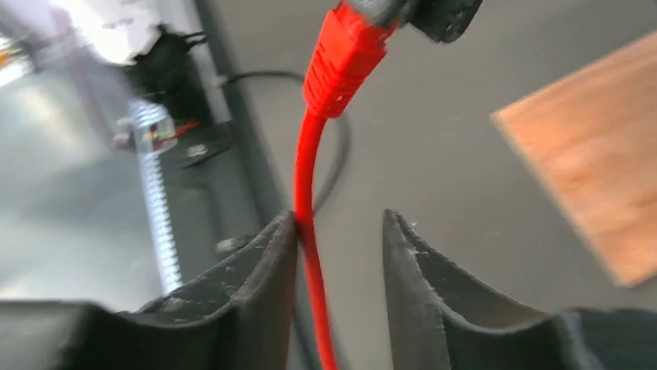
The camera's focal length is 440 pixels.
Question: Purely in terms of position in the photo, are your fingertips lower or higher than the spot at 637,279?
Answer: higher

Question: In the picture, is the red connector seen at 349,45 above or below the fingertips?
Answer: above

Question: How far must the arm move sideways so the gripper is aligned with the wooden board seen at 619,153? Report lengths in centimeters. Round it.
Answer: right 29 cm

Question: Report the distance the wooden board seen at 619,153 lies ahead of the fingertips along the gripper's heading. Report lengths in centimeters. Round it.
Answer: 22 cm

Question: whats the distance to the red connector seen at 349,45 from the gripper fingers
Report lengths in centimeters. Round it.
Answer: 7 cm

